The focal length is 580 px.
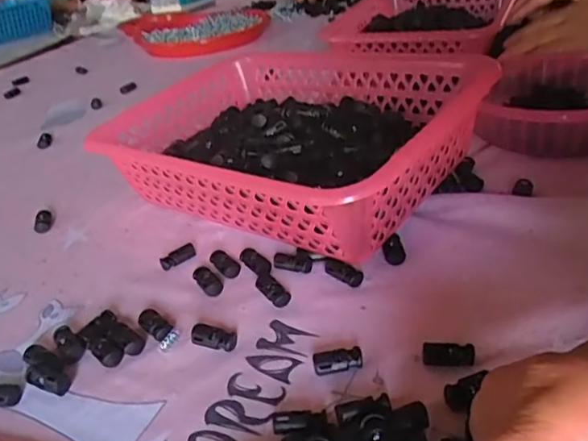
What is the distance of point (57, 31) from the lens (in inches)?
49.47

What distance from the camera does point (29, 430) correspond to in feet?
1.032

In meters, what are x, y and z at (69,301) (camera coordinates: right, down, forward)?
(-0.161, 0.058, 0.416)

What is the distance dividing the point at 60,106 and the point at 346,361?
63.3cm

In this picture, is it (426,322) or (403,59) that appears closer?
(426,322)

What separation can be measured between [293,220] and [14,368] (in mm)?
198

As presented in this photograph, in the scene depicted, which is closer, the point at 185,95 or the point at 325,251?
the point at 325,251

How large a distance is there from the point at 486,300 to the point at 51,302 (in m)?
0.299

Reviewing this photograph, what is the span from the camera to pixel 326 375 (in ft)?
1.052

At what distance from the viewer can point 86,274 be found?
440mm

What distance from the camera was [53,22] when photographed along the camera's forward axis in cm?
129.9

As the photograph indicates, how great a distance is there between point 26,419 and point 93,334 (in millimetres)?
63

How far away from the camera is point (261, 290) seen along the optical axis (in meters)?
0.390

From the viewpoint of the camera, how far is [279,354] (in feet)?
1.129

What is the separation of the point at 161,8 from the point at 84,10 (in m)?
0.215

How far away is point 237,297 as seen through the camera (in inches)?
15.50

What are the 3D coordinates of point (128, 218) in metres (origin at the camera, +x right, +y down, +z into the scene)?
(-0.144, -0.002, 0.506)

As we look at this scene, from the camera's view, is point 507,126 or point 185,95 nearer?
point 507,126

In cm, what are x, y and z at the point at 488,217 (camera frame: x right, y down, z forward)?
(14.0, -0.2, 41.8)

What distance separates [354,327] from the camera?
34.9 cm

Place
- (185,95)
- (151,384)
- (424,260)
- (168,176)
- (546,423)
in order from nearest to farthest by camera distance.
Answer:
(546,423), (151,384), (424,260), (168,176), (185,95)

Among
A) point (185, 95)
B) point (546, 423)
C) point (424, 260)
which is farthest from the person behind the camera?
point (185, 95)

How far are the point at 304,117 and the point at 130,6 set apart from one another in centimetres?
100.1
